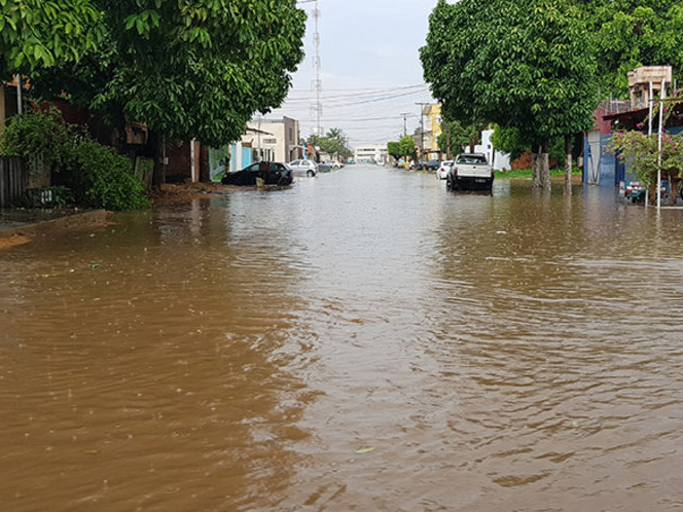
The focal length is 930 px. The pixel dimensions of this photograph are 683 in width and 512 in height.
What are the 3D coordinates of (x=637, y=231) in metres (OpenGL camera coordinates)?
(5.55, 0.45, -17.10)

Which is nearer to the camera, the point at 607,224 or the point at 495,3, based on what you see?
the point at 607,224

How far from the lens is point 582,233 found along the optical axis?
659 inches

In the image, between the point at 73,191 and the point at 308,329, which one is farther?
the point at 73,191

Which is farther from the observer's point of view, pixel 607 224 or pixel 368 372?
pixel 607 224

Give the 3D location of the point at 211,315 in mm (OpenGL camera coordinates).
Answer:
(-1169, -534, -8479)

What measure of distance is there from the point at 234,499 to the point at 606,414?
2273 mm

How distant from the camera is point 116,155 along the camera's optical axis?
79.7 feet

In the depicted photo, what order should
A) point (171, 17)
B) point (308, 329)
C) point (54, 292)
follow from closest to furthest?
1. point (308, 329)
2. point (54, 292)
3. point (171, 17)

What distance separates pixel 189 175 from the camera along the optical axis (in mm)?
46523

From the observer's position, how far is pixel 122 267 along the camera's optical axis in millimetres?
11880

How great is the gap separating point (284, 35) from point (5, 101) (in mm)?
11934

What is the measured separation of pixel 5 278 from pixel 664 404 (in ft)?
26.4

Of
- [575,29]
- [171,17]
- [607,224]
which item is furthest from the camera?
[575,29]

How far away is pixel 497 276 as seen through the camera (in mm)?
11074

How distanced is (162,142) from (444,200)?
10552 mm

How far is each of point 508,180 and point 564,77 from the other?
23514 millimetres

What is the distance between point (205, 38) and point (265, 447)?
9.48 meters

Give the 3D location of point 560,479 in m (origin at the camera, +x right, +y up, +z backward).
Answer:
(1.01, -1.03, -4.22)

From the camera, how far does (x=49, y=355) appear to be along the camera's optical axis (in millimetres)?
6902

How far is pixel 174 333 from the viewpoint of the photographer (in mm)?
7650

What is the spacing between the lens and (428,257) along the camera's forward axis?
13148 mm

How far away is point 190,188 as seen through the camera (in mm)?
38724
